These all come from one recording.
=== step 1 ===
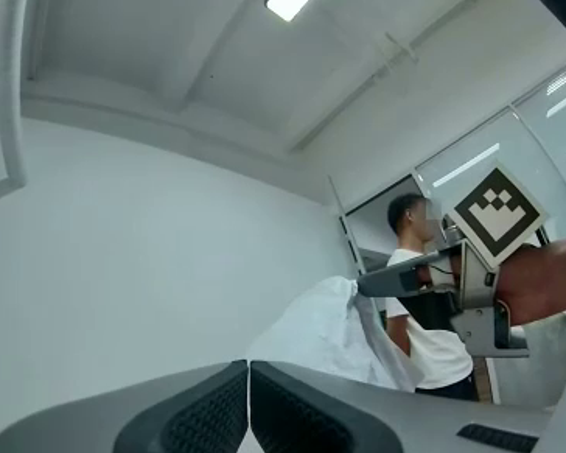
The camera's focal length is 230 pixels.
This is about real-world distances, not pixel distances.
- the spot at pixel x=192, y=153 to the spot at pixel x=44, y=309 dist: 162 centimetres
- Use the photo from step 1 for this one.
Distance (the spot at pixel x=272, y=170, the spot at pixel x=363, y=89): 157 centimetres
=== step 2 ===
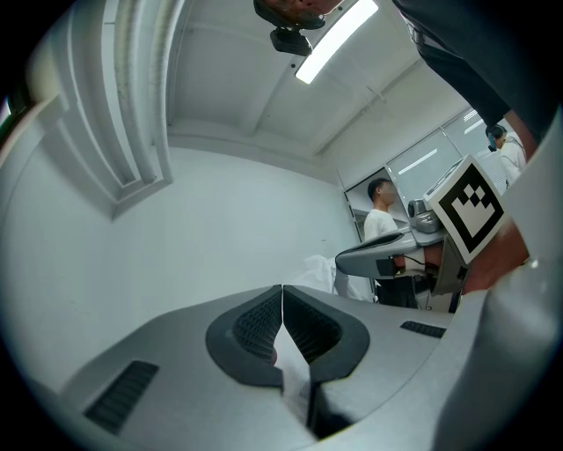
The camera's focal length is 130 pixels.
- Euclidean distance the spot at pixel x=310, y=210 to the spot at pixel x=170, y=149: 199 centimetres
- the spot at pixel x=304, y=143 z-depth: 264 centimetres
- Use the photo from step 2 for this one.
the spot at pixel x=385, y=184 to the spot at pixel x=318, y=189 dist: 124 centimetres
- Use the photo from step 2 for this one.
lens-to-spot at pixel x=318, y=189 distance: 221 centimetres
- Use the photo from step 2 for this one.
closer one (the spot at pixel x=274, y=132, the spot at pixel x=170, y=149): the spot at pixel x=170, y=149
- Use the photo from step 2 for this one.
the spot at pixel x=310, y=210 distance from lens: 191 centimetres
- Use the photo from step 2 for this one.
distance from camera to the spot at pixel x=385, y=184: 104 centimetres
